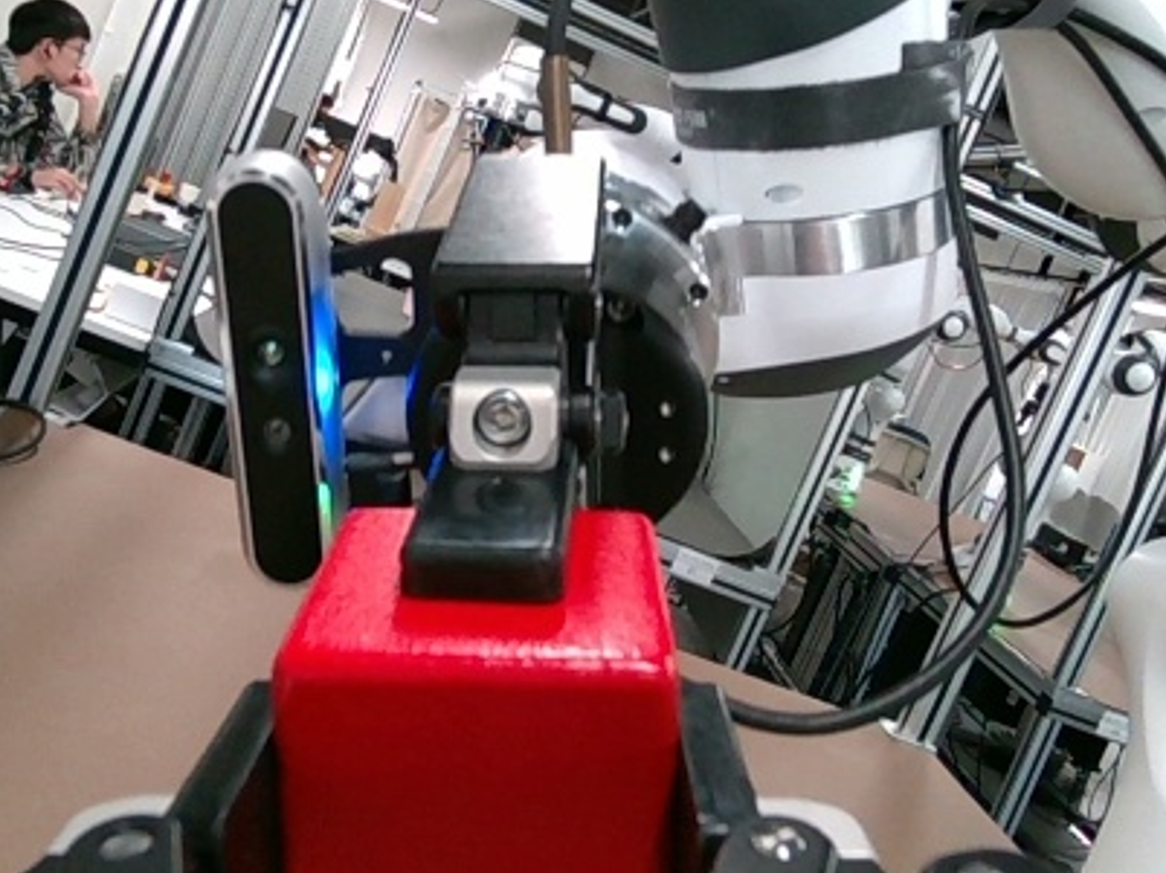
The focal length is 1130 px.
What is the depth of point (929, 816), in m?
1.254
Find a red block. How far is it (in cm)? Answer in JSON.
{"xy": [474, 752], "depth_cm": 13.3}
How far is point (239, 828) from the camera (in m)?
0.128
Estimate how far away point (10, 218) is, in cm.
265.1
